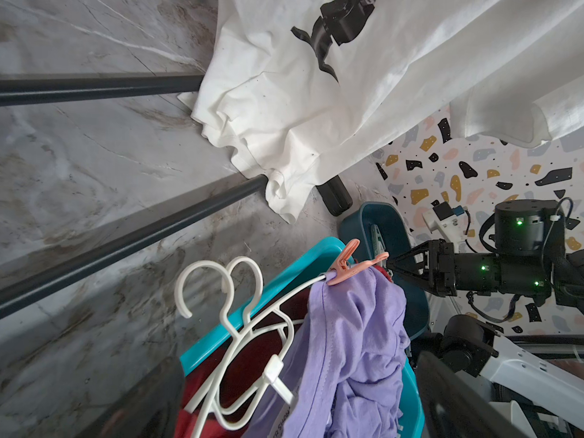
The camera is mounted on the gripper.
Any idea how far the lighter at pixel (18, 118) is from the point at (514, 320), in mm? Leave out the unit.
can't see any lighter
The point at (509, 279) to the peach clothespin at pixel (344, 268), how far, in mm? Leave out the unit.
255
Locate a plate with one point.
can't see any plate
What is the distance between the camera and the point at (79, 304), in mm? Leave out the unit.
227
